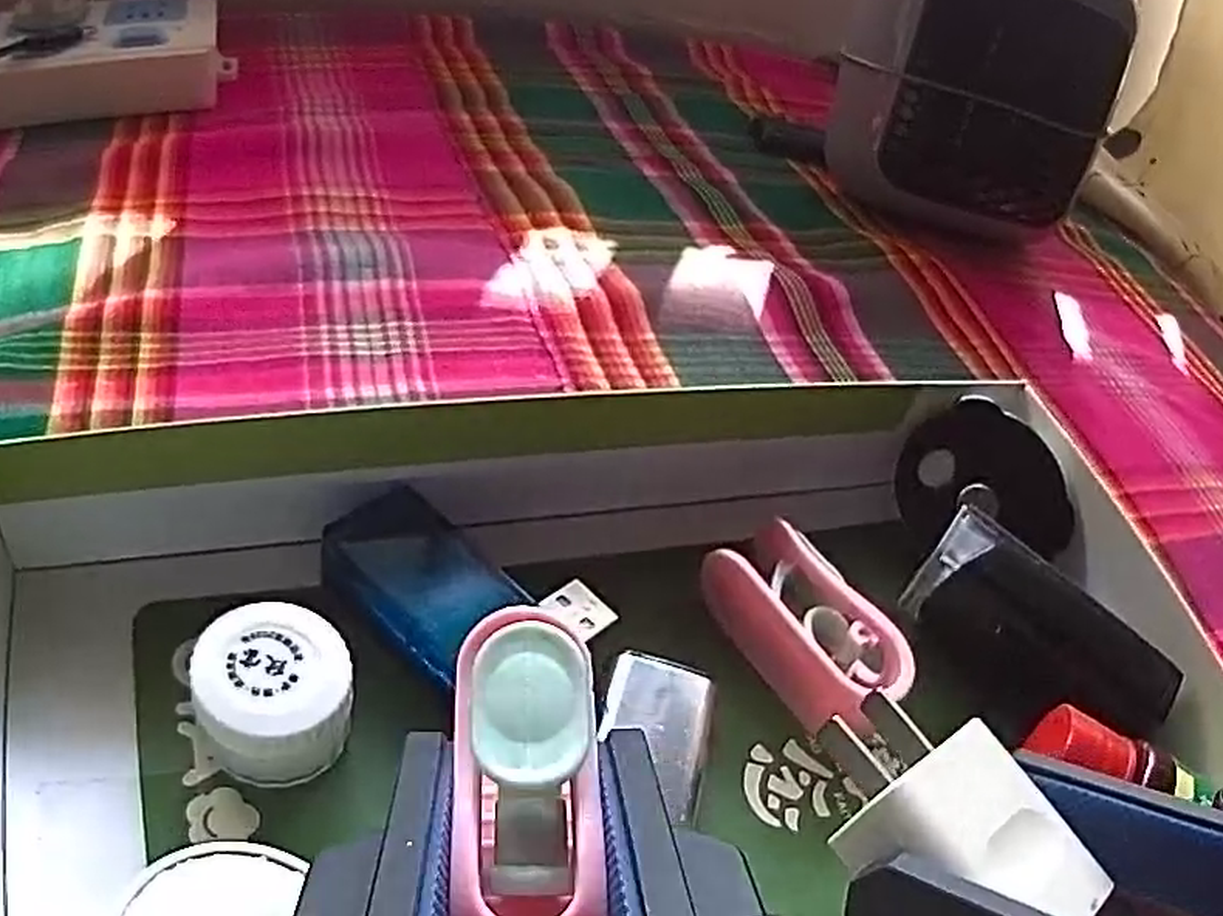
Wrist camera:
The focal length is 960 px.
If the image's left-right axis were reversed, which side of the pink clip seen at column 527, row 780 would the white cap seen at column 271, row 687 be on: left or right? Answer: right
If the photo were rotated a quarter turn clockwise, would the white cap seen at column 271, row 687 end up nearer the top or bottom? Answer: top
